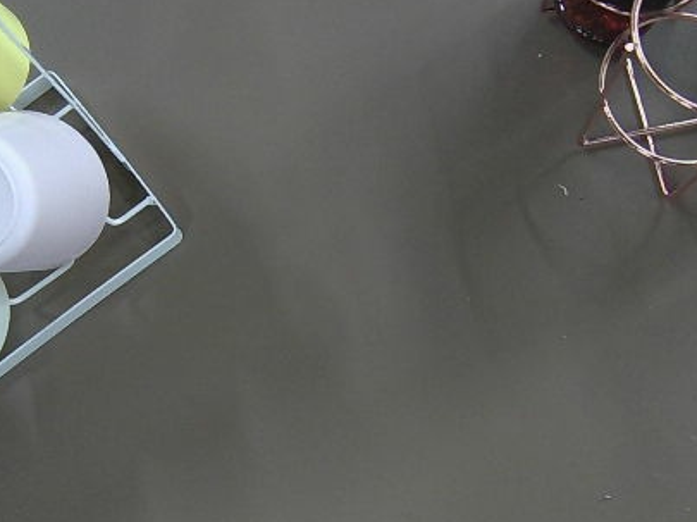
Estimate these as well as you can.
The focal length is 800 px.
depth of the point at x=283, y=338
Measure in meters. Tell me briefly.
From where the picture was taken, the point at x=283, y=338 is about 0.450 m away.
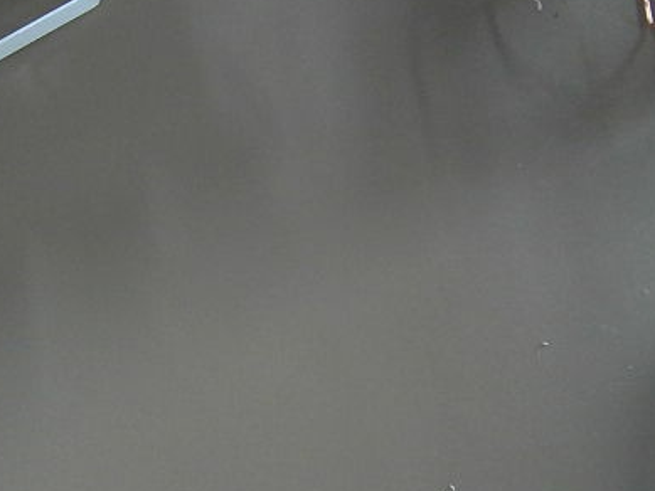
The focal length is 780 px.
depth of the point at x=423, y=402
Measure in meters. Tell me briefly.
From where the picture was taken, the point at x=423, y=402 is about 0.376 m away.
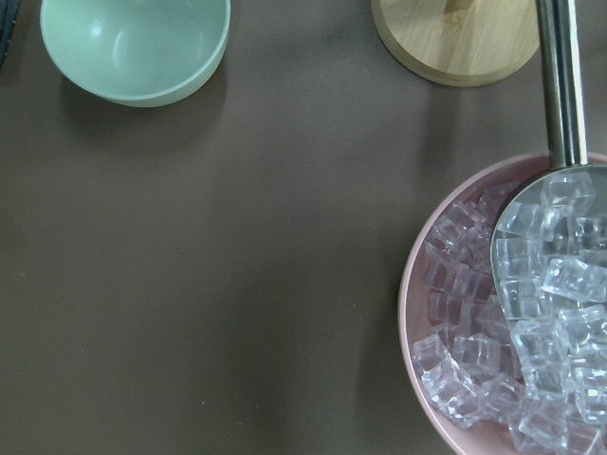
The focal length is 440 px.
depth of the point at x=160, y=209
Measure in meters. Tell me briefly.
From where the picture was taken, the point at x=160, y=209 is about 0.352 m away.
